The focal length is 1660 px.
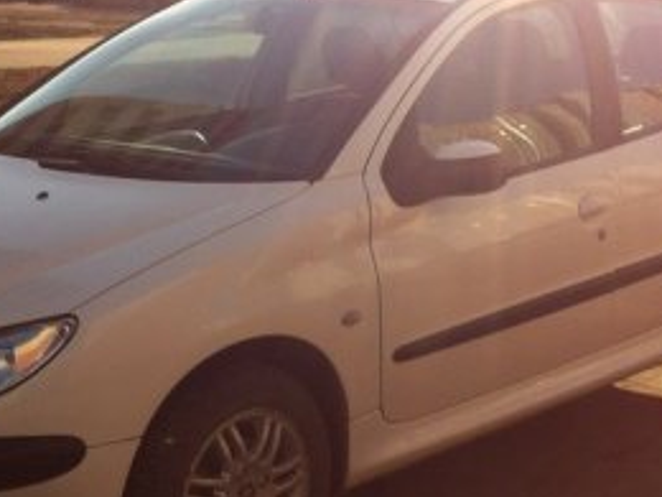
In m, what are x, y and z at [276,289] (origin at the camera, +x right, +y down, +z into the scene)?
(-0.13, 0.10, 4.08)

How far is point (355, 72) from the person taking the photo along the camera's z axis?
473 cm

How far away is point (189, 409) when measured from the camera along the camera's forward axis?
392 cm

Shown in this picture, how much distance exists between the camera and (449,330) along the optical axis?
4.57 m

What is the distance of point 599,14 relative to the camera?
17.5 ft

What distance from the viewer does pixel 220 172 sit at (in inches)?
174

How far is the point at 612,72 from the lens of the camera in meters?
5.28

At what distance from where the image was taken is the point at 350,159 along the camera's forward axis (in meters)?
4.41

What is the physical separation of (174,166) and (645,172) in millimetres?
1621

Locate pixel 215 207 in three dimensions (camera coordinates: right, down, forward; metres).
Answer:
(-0.29, -0.10, 4.16)

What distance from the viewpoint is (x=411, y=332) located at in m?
4.45

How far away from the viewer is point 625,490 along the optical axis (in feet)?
16.7

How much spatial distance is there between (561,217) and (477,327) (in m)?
0.48

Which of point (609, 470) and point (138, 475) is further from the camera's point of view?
point (609, 470)

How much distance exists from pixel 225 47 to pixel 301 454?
147 cm

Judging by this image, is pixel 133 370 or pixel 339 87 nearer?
pixel 133 370

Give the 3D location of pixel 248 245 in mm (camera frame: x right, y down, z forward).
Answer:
(-202, -6, 4066)

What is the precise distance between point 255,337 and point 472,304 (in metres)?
0.84

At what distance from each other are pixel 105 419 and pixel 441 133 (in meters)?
1.41

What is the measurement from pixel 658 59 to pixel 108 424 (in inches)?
103
